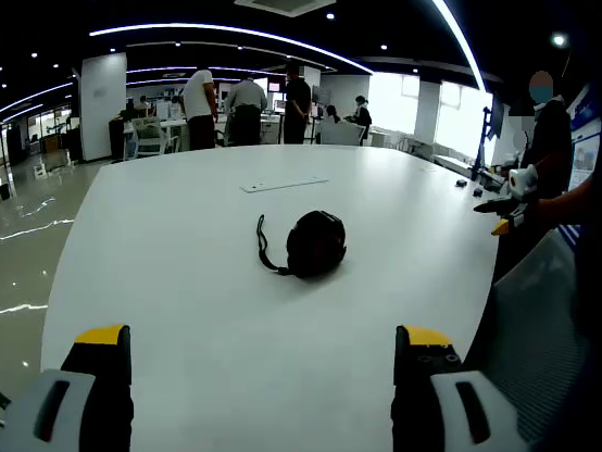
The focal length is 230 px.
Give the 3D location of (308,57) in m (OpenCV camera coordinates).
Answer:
(0.358, -4.819, 5.272)

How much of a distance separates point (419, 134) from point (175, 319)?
21.389ft

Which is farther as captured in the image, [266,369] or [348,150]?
[348,150]

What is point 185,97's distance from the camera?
229.1cm

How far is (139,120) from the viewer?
2.05 m

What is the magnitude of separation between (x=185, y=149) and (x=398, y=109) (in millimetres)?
5644

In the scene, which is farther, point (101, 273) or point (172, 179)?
point (172, 179)

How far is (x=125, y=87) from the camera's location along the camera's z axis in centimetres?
341.0

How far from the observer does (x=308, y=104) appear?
3.06 metres

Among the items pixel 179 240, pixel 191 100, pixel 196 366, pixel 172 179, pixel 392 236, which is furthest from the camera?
pixel 191 100

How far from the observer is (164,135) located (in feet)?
7.30

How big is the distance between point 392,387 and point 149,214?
20.23 inches

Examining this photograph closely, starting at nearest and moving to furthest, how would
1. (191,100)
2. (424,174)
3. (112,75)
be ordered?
1. (424,174)
2. (191,100)
3. (112,75)

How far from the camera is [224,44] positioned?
13.279 feet

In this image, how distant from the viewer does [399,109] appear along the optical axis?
17.894 feet

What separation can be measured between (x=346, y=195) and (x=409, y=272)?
33.7 cm

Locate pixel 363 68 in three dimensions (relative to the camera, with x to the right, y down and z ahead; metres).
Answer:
(1.938, -4.459, 5.291)

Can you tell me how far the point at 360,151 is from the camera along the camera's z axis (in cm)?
147.0

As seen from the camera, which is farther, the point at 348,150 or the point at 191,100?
the point at 191,100

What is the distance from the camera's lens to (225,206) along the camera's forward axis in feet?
1.59

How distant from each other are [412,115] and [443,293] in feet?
21.18

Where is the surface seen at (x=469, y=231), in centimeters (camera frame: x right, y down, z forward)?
(52.1, 1.8, 56.1)

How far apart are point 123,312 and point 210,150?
3.094 ft
